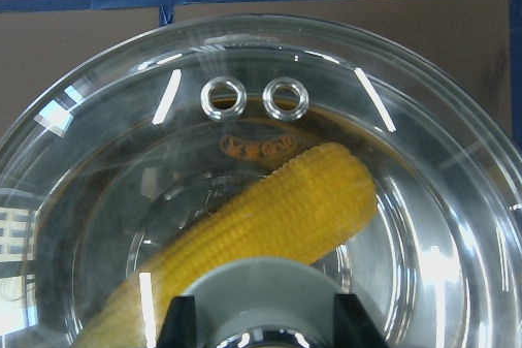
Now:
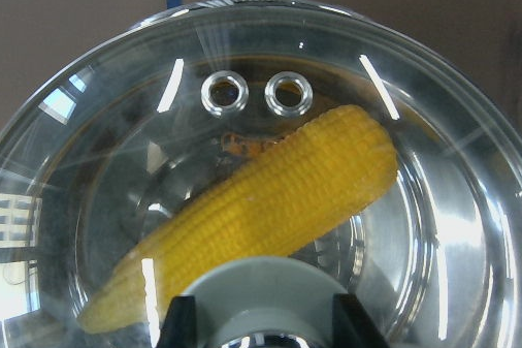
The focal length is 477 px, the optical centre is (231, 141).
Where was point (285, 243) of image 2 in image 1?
hidden
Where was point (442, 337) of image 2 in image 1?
out of view
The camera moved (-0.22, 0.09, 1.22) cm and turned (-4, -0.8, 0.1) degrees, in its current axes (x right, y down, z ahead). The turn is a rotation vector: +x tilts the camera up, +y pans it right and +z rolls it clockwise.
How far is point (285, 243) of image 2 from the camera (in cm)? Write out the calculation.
Same point in image 1: hidden, so can't triangulate
Depth: about 22.6 cm
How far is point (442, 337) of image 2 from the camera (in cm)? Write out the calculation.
Same point in image 1: out of view, so can't triangulate
Depth: about 23.1 cm
